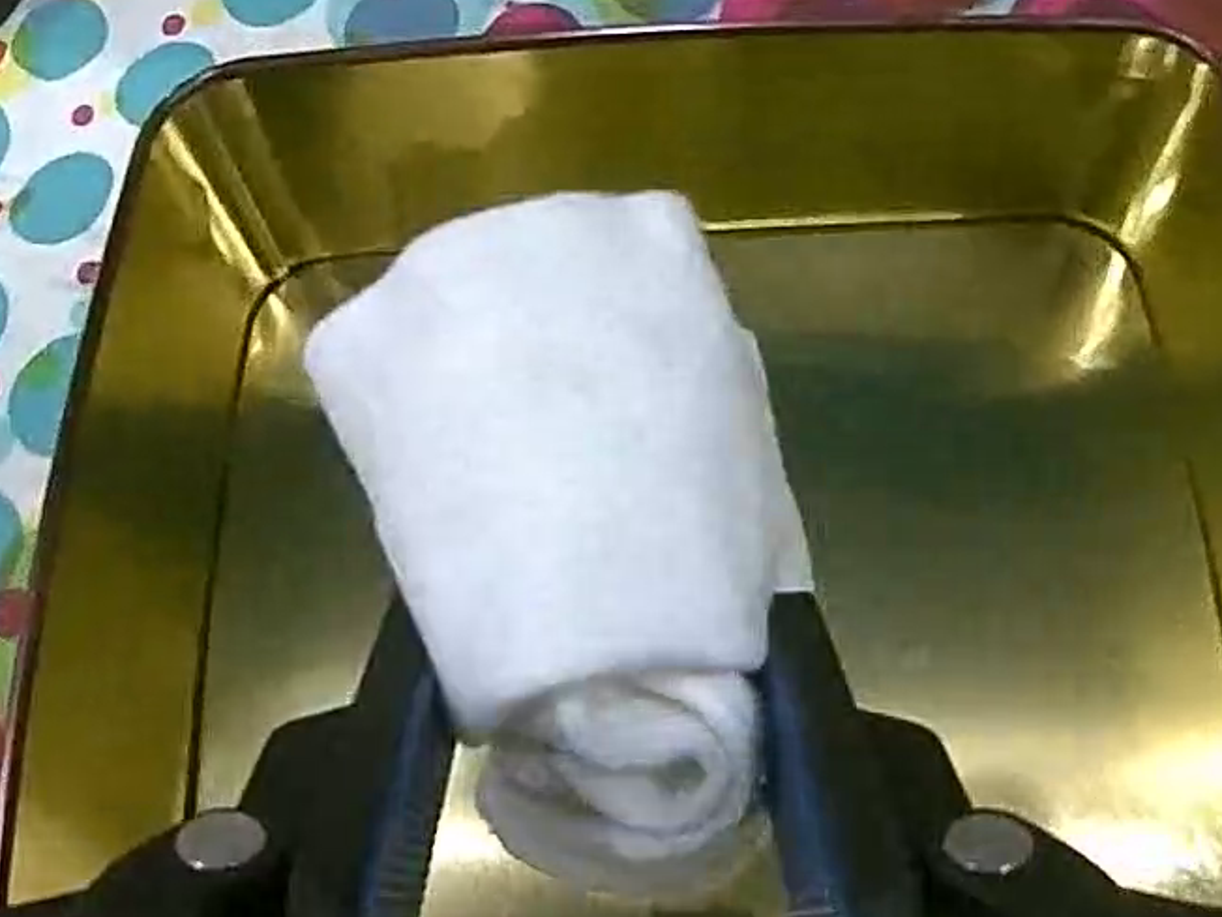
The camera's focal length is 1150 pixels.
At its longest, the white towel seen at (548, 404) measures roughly 7.1 centimetres.
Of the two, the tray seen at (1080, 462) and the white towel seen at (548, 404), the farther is the tray.
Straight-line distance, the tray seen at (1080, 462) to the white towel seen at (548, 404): 10.1 centimetres.
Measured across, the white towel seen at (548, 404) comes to 3.8 centimetres.
